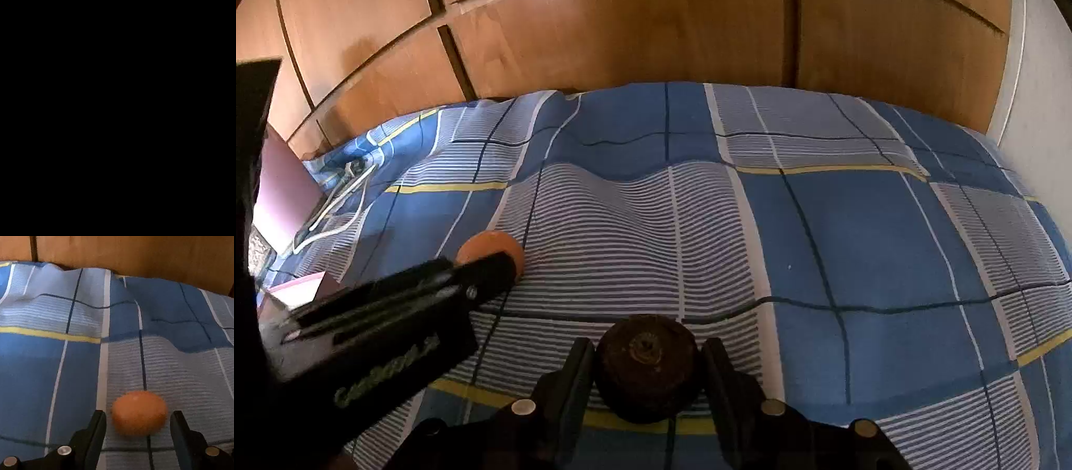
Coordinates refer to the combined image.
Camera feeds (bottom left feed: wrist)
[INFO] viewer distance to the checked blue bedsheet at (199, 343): 19.7 cm
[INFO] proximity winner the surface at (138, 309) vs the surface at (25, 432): the surface at (25, 432)
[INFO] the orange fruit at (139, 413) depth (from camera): 11.5 cm
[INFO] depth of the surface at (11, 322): 17.9 cm
